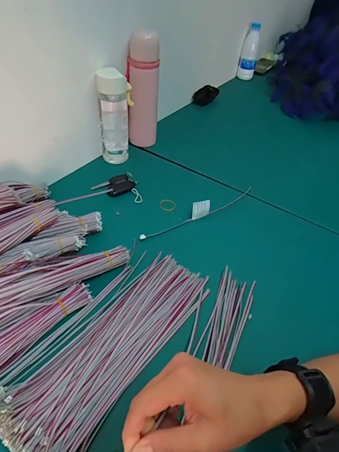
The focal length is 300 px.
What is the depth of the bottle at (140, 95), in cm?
67.5
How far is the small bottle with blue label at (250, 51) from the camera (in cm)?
108.9
